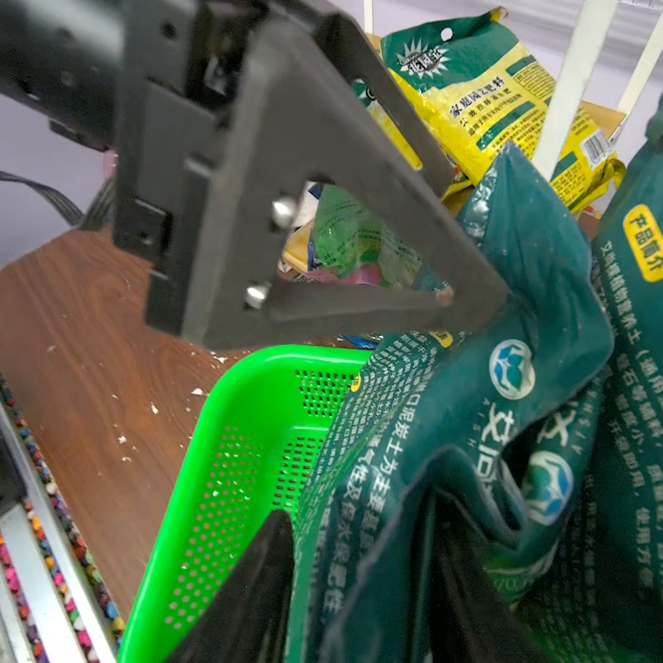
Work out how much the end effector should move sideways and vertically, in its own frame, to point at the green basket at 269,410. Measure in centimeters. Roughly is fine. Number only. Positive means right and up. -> -9, -15
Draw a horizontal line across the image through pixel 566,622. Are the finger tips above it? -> yes
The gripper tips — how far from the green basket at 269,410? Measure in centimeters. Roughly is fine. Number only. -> 28
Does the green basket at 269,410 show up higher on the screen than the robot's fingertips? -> yes
